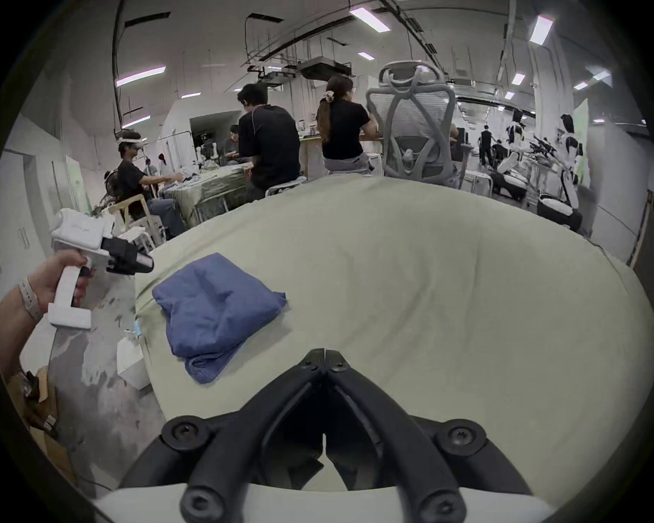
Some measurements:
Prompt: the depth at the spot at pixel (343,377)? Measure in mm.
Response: 78mm.

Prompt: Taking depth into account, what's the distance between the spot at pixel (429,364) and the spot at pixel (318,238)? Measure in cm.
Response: 35.5cm.

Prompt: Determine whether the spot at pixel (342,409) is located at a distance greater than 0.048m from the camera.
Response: Yes.

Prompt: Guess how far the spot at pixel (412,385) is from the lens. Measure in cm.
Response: 17.5cm.

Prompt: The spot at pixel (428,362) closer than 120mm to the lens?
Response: No.

